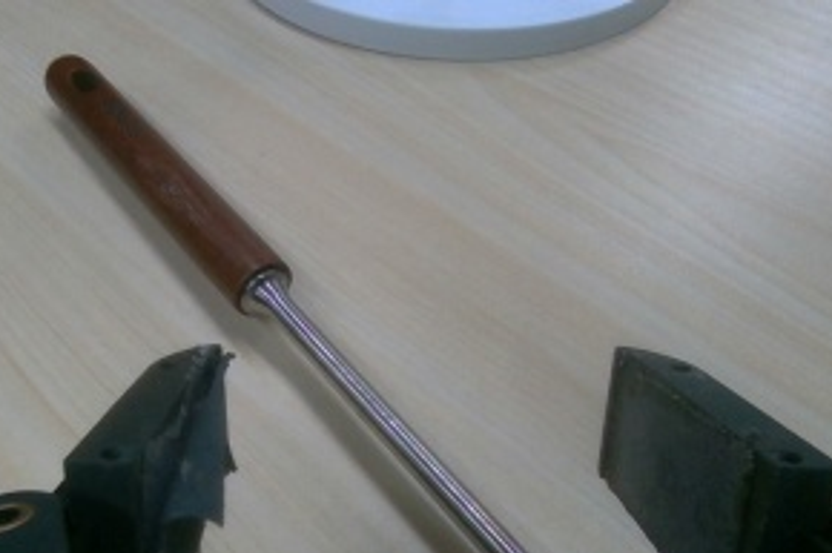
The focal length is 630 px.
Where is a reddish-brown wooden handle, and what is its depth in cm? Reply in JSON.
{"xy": [222, 242], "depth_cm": 15.7}
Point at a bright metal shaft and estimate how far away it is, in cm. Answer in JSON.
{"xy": [268, 293], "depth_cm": 15.3}
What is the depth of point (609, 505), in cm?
14.3
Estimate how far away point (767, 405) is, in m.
0.156
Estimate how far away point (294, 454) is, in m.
0.151
